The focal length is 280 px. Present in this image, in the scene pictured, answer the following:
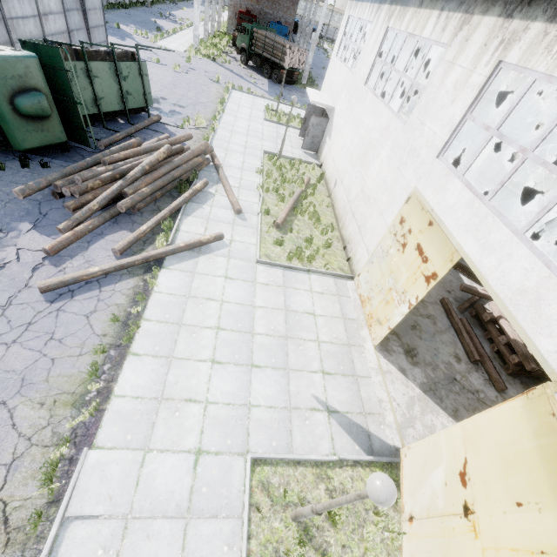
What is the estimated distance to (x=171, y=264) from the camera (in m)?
9.01

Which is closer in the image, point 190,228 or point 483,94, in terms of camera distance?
point 483,94

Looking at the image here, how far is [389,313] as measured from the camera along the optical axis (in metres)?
8.09

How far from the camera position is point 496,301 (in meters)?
5.03

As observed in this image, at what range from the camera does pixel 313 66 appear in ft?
153

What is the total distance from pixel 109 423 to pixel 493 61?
36.4 feet

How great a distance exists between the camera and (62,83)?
34.4 feet

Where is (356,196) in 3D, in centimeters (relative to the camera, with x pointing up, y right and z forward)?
(345, 327, 1170)

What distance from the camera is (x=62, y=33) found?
16.9m

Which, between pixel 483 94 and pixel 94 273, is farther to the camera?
pixel 94 273

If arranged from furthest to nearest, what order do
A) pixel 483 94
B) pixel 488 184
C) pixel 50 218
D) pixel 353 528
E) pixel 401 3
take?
pixel 488 184 > pixel 401 3 > pixel 50 218 > pixel 483 94 > pixel 353 528

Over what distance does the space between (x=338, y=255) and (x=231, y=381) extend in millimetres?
6952

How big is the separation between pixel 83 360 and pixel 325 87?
21.9 metres

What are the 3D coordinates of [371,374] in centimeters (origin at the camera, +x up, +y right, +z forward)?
(-278, 268, 804)

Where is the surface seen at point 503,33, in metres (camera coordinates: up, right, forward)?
(5.14, 4.72, 5.84)

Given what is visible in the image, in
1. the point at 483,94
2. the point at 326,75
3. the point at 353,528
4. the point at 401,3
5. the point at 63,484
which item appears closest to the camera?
the point at 63,484

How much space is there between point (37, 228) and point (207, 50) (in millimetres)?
34981

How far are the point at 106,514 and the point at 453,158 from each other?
94.7 ft

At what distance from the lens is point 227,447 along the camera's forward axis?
5898 mm

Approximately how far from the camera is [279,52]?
1129 inches

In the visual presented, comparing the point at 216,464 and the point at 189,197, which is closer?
the point at 216,464

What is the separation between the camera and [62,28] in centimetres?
1683

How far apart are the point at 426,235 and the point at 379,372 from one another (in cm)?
404
